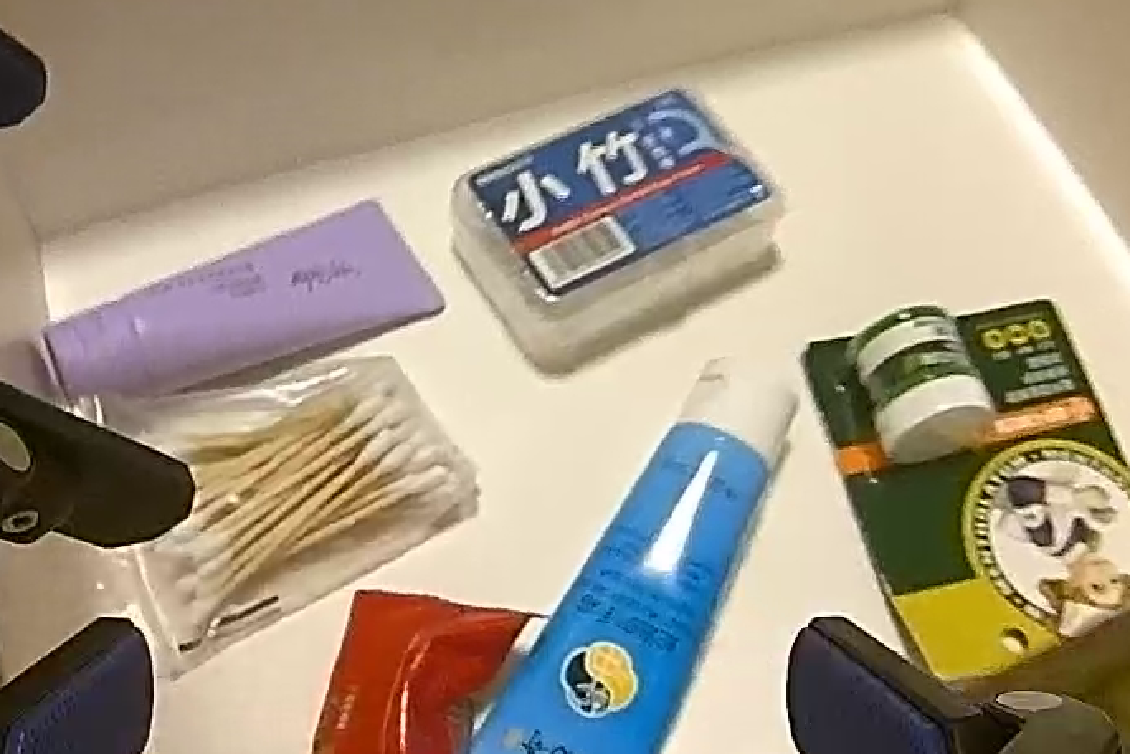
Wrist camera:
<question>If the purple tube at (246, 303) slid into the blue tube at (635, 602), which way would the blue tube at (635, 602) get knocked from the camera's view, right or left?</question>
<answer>right</answer>
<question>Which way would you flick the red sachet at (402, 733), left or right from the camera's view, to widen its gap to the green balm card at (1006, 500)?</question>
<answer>left</answer>
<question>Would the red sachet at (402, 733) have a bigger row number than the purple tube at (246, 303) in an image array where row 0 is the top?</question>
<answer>yes</answer>
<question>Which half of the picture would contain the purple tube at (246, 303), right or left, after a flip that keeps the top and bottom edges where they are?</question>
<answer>right</answer>
